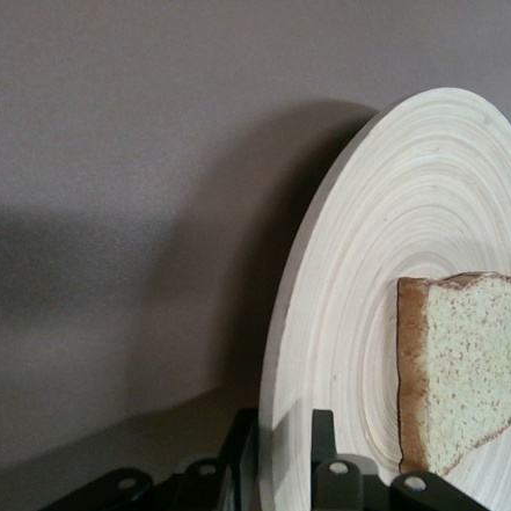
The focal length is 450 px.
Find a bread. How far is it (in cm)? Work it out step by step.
Position in the image: (477, 365)
Endpoints: (467, 272), (467, 453)
Span in the image = 453 - 272 = 181 px
Real span ≈ 11.3 cm
Distance from the camera = focal length * real span / span in the image = 450 * 11.3 / 181 = 28.1 cm
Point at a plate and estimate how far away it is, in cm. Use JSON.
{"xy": [437, 187], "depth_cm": 25.7}
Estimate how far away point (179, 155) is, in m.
0.167
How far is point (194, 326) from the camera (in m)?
0.175
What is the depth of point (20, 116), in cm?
13.0
